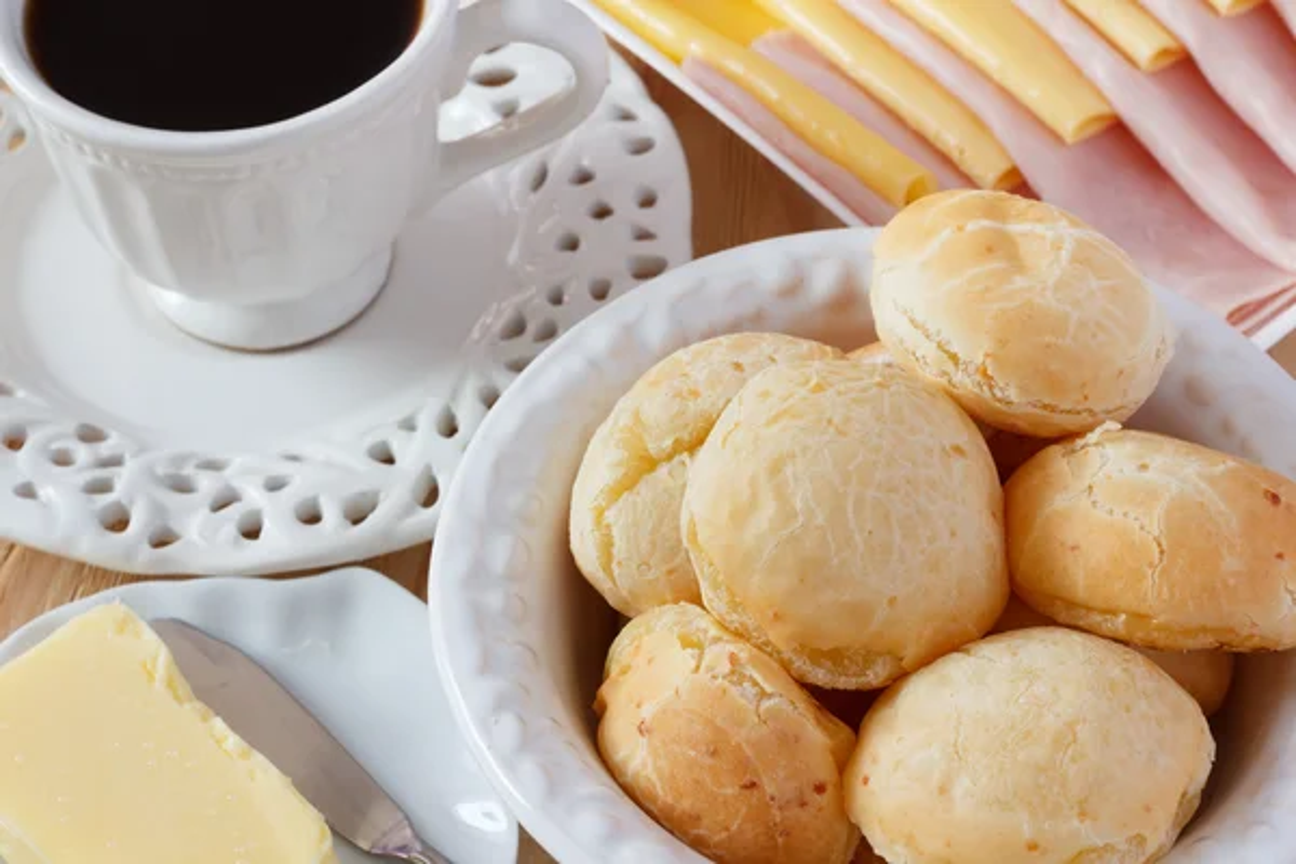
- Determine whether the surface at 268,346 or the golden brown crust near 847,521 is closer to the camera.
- the golden brown crust near 847,521
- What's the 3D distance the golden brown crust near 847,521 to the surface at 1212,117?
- 20.5 centimeters
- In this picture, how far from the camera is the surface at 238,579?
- 44.7 centimeters
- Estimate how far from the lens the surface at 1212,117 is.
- 52.3 centimeters
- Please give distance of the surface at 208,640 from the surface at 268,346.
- 7.4 centimeters
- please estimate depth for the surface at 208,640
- 44.0 centimeters
